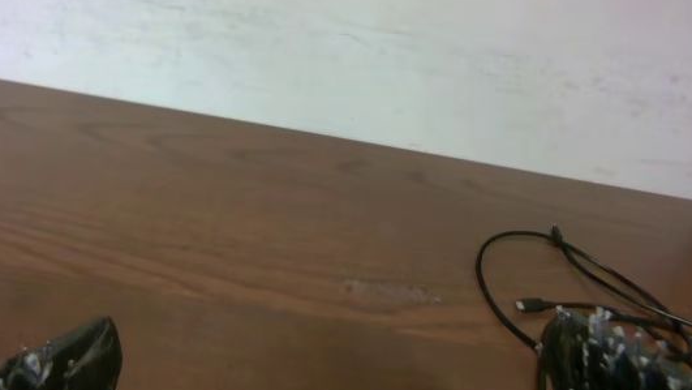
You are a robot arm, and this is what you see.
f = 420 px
Q: I need to know if the surface at (593, 291) is closer than 670 mm to the camera.
A: Yes
Q: I need to know if the surface at (605, 7) is closer than 220 mm to the camera.
A: No
Q: I need to know if the surface at (207, 315) is closer than 600 mm to the camera.
A: Yes
